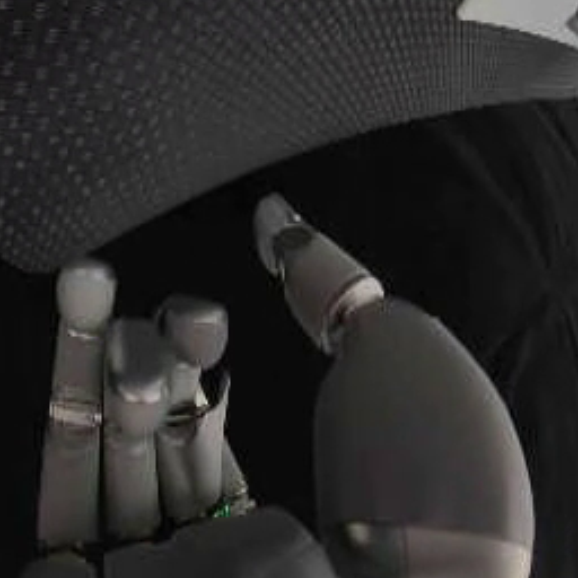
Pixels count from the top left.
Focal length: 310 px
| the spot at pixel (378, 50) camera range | 8.9 inches |
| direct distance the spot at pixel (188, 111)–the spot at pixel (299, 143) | 5.1 inches |
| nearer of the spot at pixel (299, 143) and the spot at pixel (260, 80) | the spot at pixel (260, 80) |
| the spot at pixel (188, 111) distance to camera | 7.7 inches |
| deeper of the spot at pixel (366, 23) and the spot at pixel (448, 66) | the spot at pixel (448, 66) |
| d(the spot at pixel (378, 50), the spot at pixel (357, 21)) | 1.7 inches |
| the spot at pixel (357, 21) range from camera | 7.6 inches |
